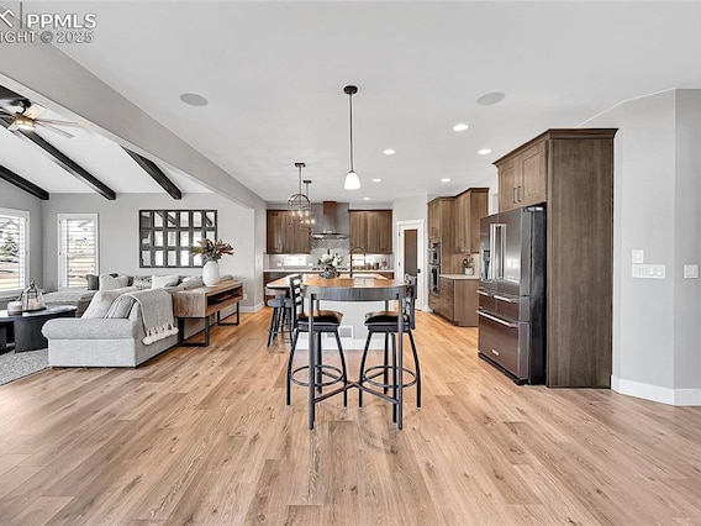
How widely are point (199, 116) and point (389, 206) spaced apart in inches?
257

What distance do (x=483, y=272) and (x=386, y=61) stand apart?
2853 mm

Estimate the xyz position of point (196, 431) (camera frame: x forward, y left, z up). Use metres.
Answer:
(2.67, 1.12, -1.23)

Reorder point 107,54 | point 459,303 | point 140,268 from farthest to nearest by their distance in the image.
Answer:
point 140,268 → point 459,303 → point 107,54

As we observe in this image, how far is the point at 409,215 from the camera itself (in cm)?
872

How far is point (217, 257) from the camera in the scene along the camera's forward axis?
20.4 feet

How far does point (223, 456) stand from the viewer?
2341 mm

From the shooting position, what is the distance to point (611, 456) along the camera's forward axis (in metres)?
2.42

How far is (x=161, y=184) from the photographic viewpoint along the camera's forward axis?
731 cm

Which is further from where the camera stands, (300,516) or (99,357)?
(99,357)

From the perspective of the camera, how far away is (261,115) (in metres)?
3.65

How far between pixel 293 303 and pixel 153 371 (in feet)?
6.71

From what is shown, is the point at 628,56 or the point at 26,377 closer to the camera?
the point at 628,56

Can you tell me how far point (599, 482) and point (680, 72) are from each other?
3032 mm

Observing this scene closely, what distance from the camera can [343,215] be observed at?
952cm

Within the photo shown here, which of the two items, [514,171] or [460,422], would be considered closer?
[460,422]

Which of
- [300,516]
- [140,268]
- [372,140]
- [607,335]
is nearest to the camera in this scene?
[300,516]

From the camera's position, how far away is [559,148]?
3.61 m

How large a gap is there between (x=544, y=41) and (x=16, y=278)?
956 cm

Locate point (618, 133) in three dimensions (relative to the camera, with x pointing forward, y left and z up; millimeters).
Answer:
(3536, -2478, 1196)

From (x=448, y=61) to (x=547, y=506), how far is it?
109 inches

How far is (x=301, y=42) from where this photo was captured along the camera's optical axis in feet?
7.86

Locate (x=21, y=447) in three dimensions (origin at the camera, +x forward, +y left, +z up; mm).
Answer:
(2401, 2201, -1232)
